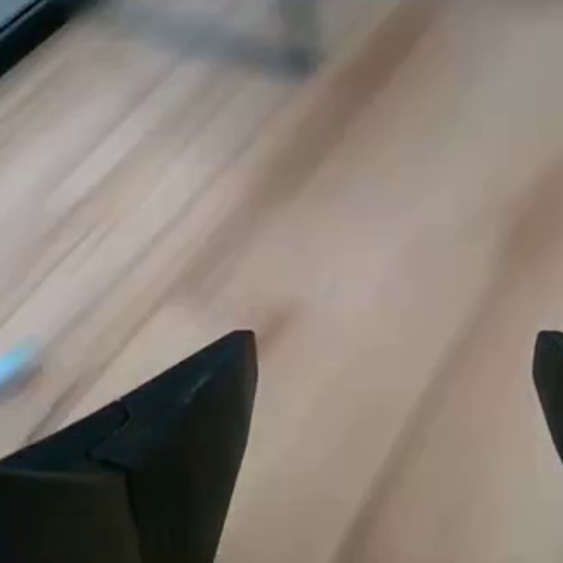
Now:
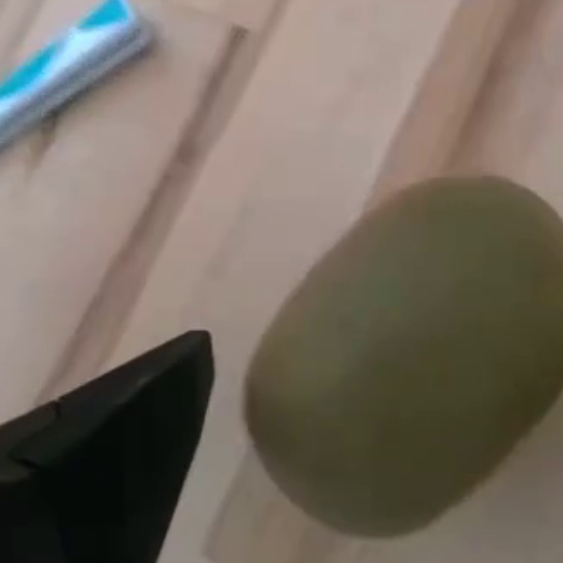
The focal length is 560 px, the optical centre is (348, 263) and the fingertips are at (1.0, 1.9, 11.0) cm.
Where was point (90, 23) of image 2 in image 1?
[1, 362]
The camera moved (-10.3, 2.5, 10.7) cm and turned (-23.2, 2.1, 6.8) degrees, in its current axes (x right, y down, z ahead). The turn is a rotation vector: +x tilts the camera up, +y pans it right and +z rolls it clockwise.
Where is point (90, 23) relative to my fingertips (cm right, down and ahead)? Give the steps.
In image 1: (1, 362)
Lens distortion: small
Without the rotation = (1, 362) rotated by (23.2, -2.1, -6.8) degrees = (-26, 175)
Parallax in y = 175 - 23 = 152 px
Pixels from centre = 175 - 263 = -88 px
Depth = (focal length · move down - pixels from centre · move ahead) / parallax = (560 · 2.5 - (-88) · 10.7) / 152 = (1400 - (-941.6)) / 152 = 2341.6 / 152 = 15.4 cm
Right of the camera = (x - centre x) · depth / focal length = (90 - 348) · 15.4 / 560 = -7.1 cm
Down from the camera = (y - centre y) · depth / focal length = (23 - 263) · 15.4 / 560 = -6.6 cm
From the fingertips = (right, down, depth) - fingertips = (-7.1, -6.6, 15.4) - (1.0, 1.9, 11.0) = (-8.1, -8.5, 4.4) cm
Between the fingers? no
